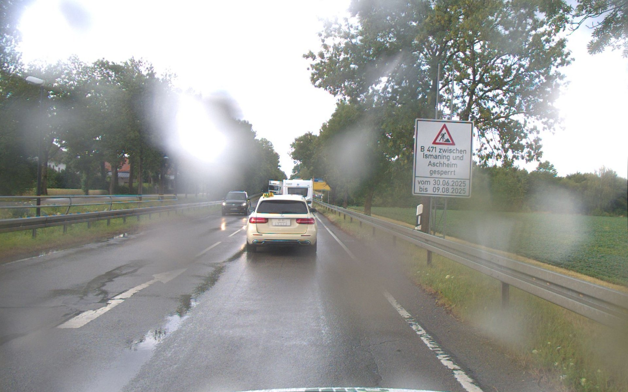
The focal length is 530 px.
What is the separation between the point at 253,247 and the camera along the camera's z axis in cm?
1313

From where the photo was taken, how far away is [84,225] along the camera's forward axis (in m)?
20.1

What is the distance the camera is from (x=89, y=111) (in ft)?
163

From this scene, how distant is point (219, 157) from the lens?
64.5 metres

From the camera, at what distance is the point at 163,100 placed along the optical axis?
49.7m

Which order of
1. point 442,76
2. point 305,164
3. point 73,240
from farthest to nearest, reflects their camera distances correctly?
point 305,164 > point 442,76 > point 73,240

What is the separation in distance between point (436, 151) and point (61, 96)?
39.7 m

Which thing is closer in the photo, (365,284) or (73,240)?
(365,284)

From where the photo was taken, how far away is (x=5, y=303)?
7.09 m

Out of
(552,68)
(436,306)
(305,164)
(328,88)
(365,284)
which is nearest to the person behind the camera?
(436,306)

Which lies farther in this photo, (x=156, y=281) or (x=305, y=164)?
(x=305, y=164)

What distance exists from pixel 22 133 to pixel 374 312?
4170cm

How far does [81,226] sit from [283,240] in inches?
441

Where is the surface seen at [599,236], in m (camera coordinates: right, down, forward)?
(21.71, 3.22, 40.95)

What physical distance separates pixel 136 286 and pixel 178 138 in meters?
51.9

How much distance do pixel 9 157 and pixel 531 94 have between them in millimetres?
44457

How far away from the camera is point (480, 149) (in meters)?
21.4

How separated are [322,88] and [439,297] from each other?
19.7m

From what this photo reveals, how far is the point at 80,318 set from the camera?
631 centimetres

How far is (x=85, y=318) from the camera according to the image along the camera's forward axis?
636 cm

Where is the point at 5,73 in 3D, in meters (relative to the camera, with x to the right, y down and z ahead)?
(-25.15, -9.16, 42.30)

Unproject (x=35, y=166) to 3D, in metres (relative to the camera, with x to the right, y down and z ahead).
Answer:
(-26.40, -2.36, 49.21)

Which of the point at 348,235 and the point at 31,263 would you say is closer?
the point at 31,263
